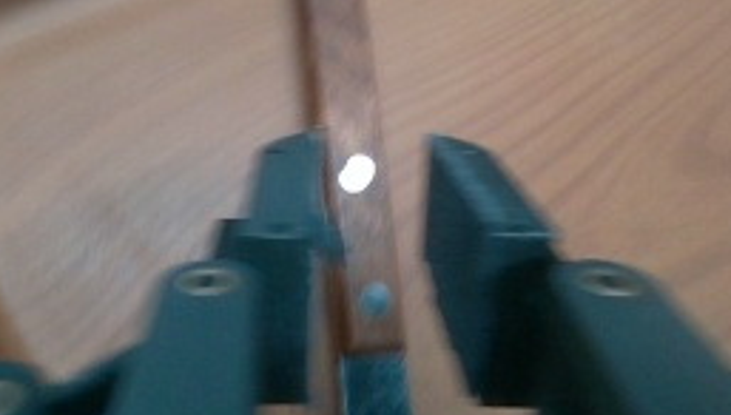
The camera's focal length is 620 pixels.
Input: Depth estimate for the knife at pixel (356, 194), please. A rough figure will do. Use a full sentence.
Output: The depth of the knife at pixel (356, 194) is 5 inches.
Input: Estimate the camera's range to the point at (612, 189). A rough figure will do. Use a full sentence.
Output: The distance between the camera and the point at (612, 189) comes out to 6 inches.
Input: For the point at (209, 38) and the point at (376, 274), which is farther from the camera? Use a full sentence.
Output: Of the point at (209, 38) and the point at (376, 274), the more remote from the camera is the point at (209, 38).
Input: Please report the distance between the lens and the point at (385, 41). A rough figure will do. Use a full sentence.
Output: In camera coordinates, the point at (385, 41) has a depth of 6 inches.
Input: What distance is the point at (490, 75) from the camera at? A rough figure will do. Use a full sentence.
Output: Relative to the camera, the point at (490, 75) sits at a depth of 7 inches.
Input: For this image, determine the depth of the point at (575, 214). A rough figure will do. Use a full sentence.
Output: From where the picture was taken, the point at (575, 214) is about 6 inches away.
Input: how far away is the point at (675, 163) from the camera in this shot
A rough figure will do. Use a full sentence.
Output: The point at (675, 163) has a depth from the camera of 7 inches.
